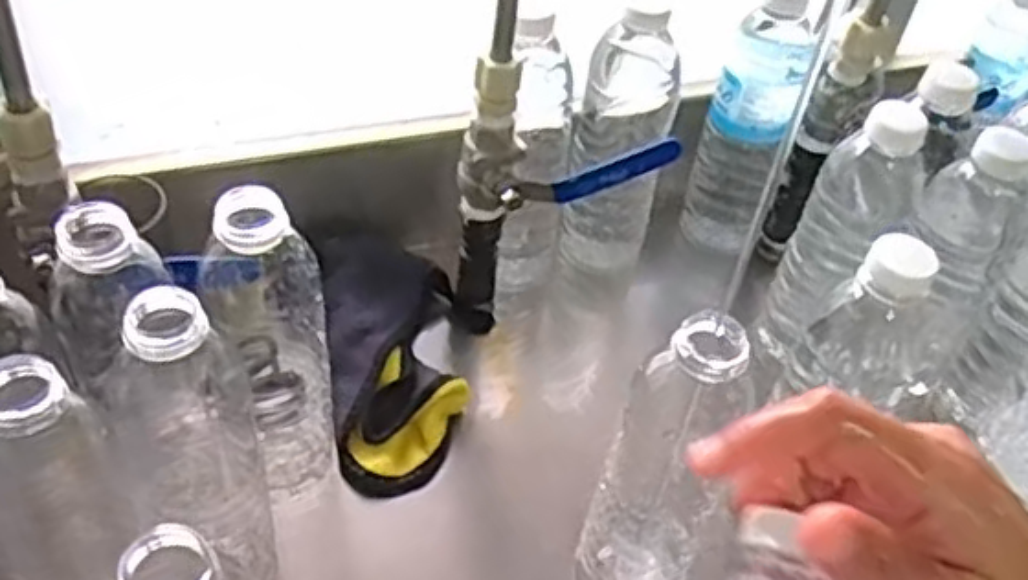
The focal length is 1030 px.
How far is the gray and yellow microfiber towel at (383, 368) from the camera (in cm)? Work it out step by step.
Edges: (375, 237), (403, 495)
Physical size ≈ 16.6 cm
Size in the image = sqrt((403 - 375)^2 + (495 - 237)^2) = 260 px
Depth = focal length * physical size / size in the image = 1030 * 16.6 / 260 = 65.8 cm
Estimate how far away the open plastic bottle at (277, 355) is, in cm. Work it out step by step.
Edges: (223, 191), (329, 473)
Physical size ≈ 16.1 cm
Size in the image = sqrt((329 - 223)^2 + (473 - 191)^2) = 301 px
Depth = focal length * physical size / size in the image = 1030 * 16.1 / 301 = 55.1 cm
